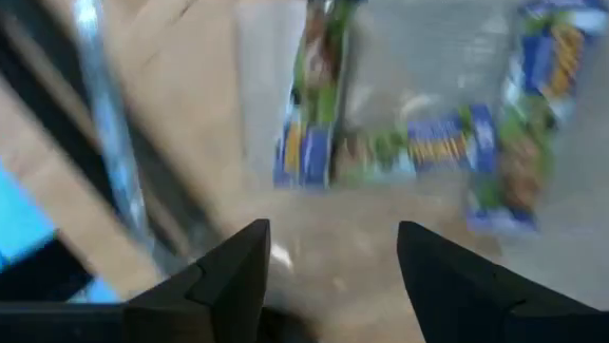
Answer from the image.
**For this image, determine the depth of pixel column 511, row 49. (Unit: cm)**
About 18.4 cm.

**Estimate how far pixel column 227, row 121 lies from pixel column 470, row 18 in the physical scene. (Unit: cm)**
Approximately 16.7 cm.

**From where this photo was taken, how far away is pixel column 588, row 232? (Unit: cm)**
21.0 cm.

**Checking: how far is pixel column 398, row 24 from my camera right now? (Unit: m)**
0.195 m.

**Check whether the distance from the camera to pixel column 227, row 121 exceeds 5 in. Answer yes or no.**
yes

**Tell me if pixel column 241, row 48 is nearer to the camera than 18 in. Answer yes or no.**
yes

